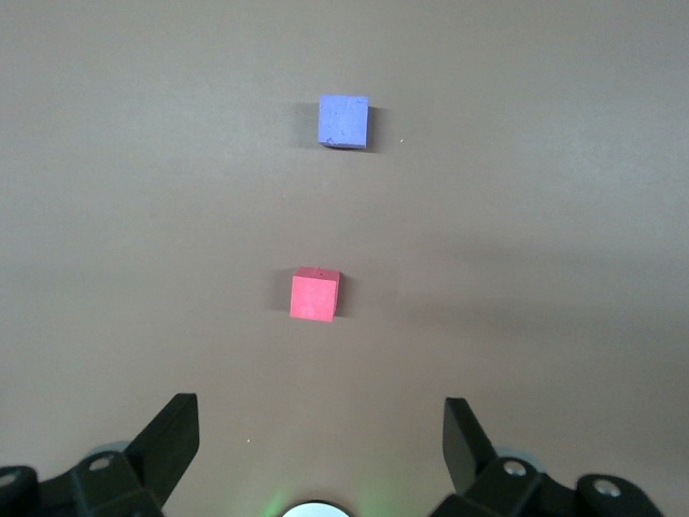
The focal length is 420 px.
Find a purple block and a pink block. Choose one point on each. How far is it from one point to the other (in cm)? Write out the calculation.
Purple block: pixel (342, 113), depth ≈ 52.1 cm
Pink block: pixel (314, 284), depth ≈ 56.6 cm
Difference across the image ≈ 22.0 cm
Depth difference = 56.6 - 52.1 = 4.5 cm
Total distance = √(difference across the image² + depth difference²) = √(22.0² + 4.5²) = 22.5 cm
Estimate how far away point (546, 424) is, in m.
0.651
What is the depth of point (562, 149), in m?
0.572
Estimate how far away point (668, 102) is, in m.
0.553
